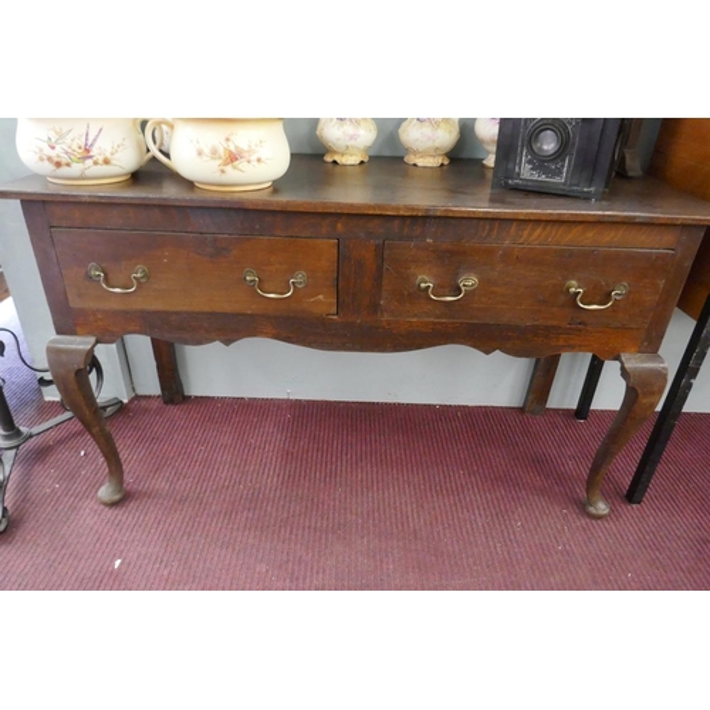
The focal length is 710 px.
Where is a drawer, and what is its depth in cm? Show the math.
Location: (523, 284)
Edge pixels: (384, 281), (662, 284)
Size in the image = √((662 − 384)² + (284 − 281)²) = 278 px
True size ≈ 51.9 cm
Distance = focal length × true size / size in the image = 710 × 51.9 / 278 = 132.6 cm
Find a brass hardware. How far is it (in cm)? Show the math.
Location: (291, 283)
Edge pixels: (244, 280), (304, 284)
Size in the image = √((304 − 244)² + (284 − 280)²) = 60 px
True size ≈ 11.2 cm
Distance = focal length × true size / size in the image = 710 × 11.2 / 60 = 132.5 cm
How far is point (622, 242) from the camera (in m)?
1.29
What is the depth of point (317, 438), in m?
1.97
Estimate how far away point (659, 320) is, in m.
1.37
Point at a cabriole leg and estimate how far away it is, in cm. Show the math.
Location: (85, 403)
Edge pixels: (61, 335), (118, 500)
Size in the image = √((118 − 61)² + (500 − 335)²) = 175 px
True size ≈ 36.0 cm
Distance = focal length × true size / size in the image = 710 × 36.0 / 175 = 146.1 cm
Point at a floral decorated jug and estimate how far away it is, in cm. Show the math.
Location: (223, 151)
Edge pixels: (146, 141), (290, 158)
Size in the image = √((290 − 146)² + (158 − 141)²) = 145 px
True size ≈ 25.2 cm
Distance = focal length × true size / size in the image = 710 × 25.2 / 145 = 123.4 cm
